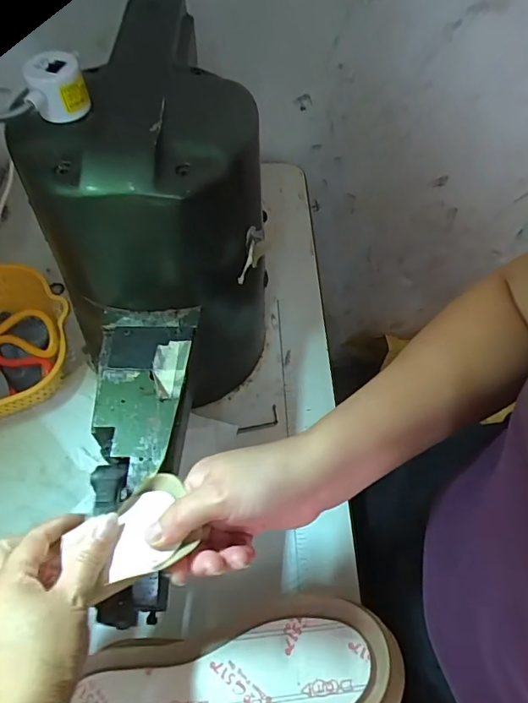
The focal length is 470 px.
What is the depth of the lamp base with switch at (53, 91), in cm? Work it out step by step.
Endpoints: (57, 50), (57, 124)
Physical size ≈ 5.3 cm
Size in pixels = 124 − 50 = 74 px
Distance from the camera = focal length × physical size / size in pixels = 470 × 5.3 / 74 = 33.7 cm
